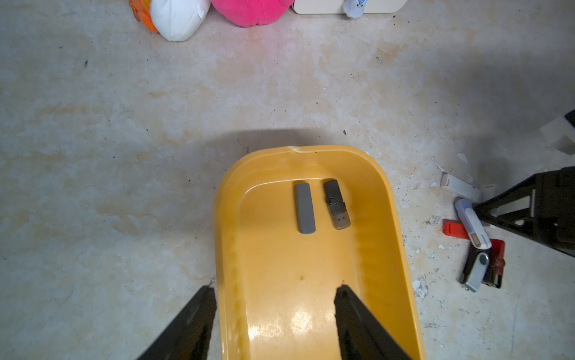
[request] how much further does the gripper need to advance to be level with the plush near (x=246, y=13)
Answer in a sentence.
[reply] The forward distance from the fingertips along the approach axis to the plush near (x=246, y=13) is 238 mm.
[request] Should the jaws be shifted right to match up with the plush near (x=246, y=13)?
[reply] no
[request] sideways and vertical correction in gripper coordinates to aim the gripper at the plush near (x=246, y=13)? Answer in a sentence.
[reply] The in-plane displacement from the gripper axis to the plush near (x=246, y=13) amounts to 39 mm left and 147 mm up.
